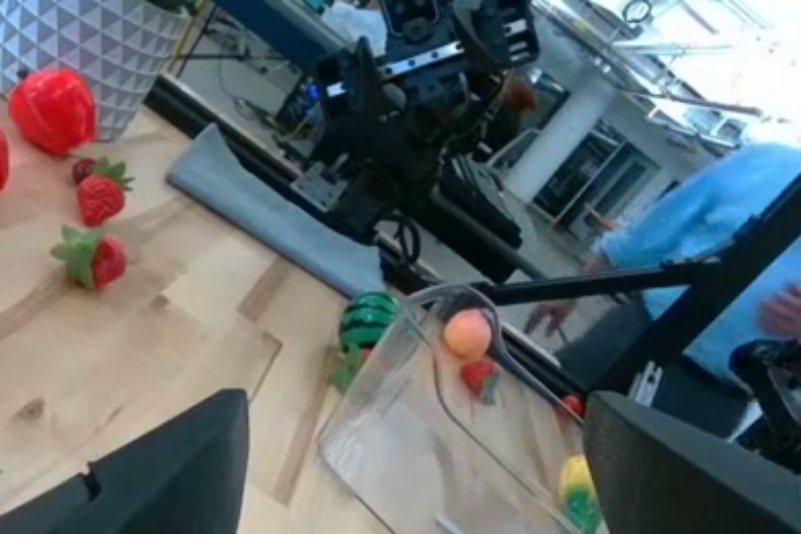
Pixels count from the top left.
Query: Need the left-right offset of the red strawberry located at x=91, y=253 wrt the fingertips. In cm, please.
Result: 14.2 to the left
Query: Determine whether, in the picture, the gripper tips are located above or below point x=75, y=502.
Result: above
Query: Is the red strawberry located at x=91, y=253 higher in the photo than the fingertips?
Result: yes
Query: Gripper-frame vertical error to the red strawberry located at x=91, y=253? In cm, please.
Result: 3.3 down
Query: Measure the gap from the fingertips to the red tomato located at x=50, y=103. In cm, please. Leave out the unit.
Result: 38.1
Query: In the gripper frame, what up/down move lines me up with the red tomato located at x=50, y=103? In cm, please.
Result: 3.2 up
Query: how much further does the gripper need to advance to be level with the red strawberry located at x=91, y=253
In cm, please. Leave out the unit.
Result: 21.8
